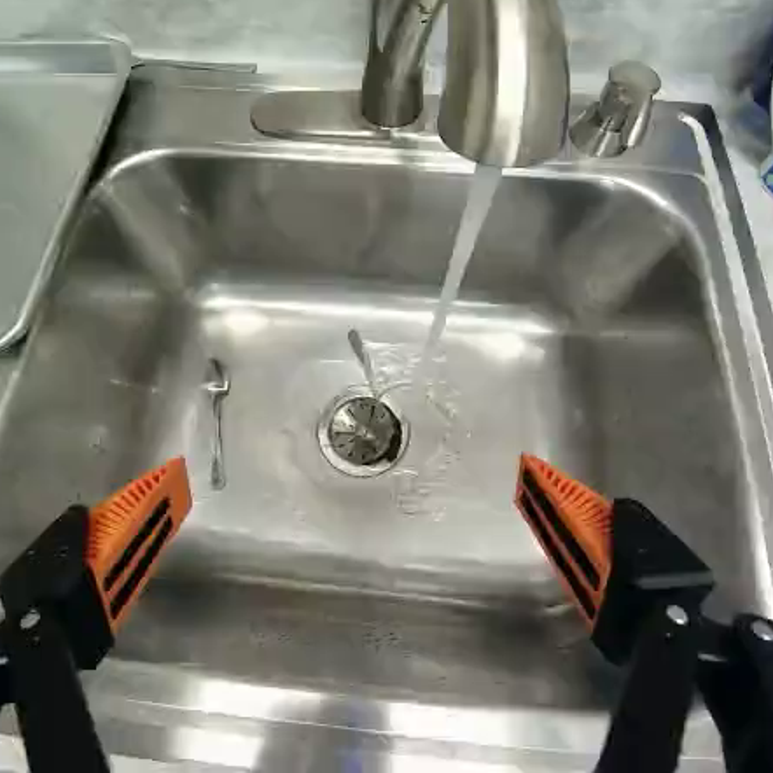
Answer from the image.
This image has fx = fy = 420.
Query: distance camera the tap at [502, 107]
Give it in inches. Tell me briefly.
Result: About 6.1 in from the camera.
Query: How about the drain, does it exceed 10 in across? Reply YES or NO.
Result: NO.
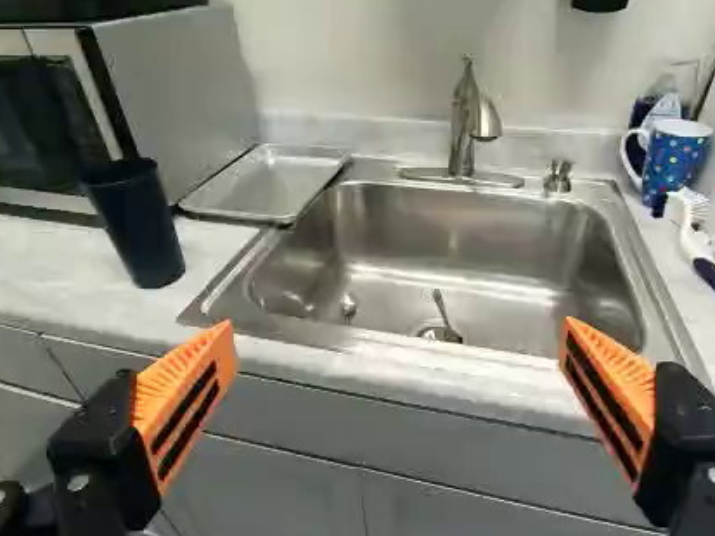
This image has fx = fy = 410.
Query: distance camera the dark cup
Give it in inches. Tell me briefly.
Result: About 19.5 in from the camera.
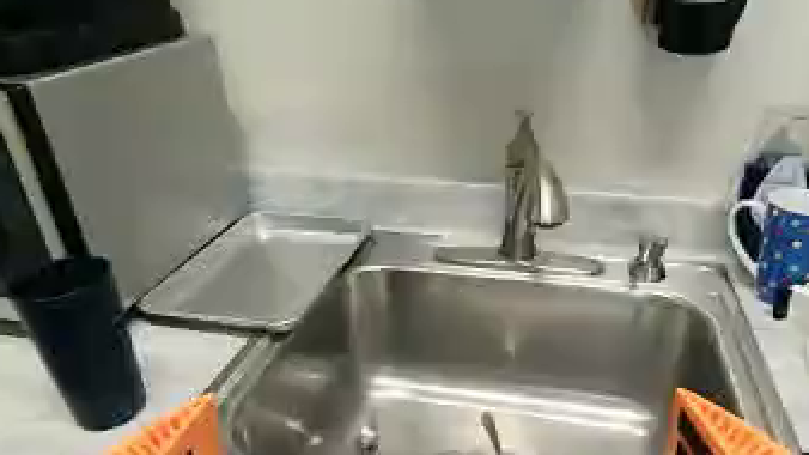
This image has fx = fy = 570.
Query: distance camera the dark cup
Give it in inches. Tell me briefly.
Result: About 20.3 in from the camera.
